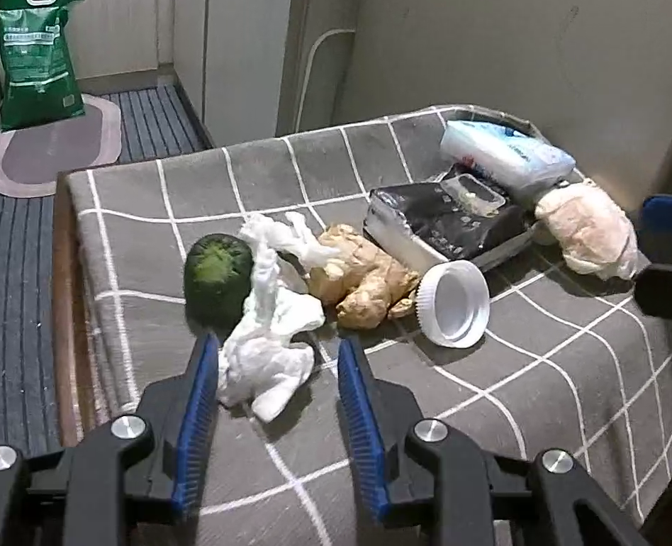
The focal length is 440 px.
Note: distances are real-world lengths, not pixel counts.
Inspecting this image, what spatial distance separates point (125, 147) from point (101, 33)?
440mm

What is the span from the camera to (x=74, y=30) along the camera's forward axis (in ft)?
3.207

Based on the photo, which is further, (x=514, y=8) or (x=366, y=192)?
(x=514, y=8)

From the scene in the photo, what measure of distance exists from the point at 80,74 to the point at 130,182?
1.296m

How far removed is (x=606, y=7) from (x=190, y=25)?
1.024 metres

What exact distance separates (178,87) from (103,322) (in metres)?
1.372

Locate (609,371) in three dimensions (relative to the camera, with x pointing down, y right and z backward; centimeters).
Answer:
(4.1, 10.9, -14.5)

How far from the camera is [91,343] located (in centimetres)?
11.9

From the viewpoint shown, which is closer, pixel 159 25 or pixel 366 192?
pixel 366 192

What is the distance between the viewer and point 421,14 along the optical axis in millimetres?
378

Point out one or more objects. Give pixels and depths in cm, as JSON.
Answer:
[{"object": "white plastic cup", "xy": [454, 302], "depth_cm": 15.7}, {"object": "crumpled white tissue", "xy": [269, 325], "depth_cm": 12.7}, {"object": "ginger root", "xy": [361, 283], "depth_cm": 15.5}, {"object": "white-blue tissue pack", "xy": [502, 156], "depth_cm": 19.0}, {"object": "green vegetable", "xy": [216, 278], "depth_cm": 13.5}, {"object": "crumpled beige wrapper", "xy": [587, 227], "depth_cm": 18.4}]

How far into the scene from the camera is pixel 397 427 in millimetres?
87

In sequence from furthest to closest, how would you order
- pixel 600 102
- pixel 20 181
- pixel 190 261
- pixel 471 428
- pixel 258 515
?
pixel 20 181 → pixel 600 102 → pixel 190 261 → pixel 471 428 → pixel 258 515

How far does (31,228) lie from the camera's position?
72.5 centimetres

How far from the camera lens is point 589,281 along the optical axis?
7.56 inches

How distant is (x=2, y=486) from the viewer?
5.2cm

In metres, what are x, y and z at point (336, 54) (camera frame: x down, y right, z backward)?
(-0.284, 0.007, -0.522)

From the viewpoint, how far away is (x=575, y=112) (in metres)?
0.270
